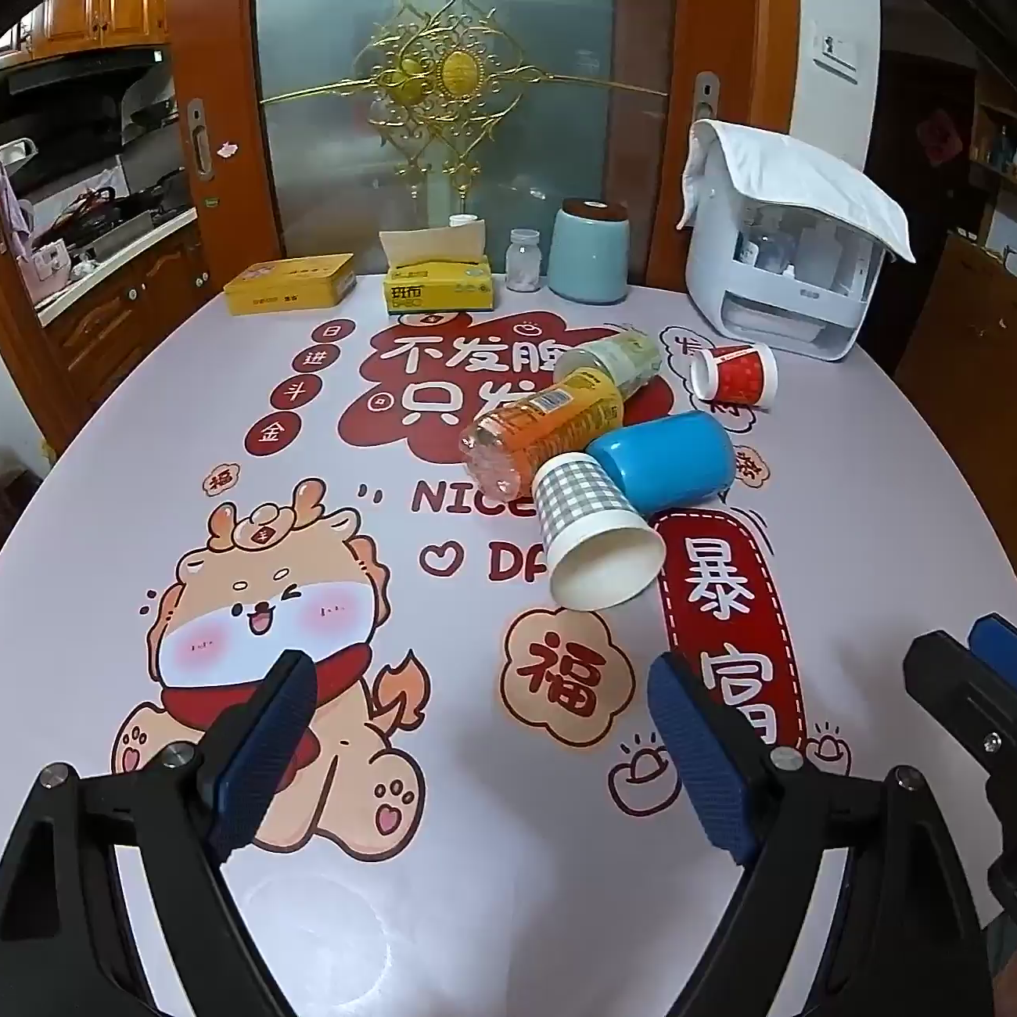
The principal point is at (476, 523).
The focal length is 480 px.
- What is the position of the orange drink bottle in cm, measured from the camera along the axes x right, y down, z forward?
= (4.6, -6.8, 32.3)
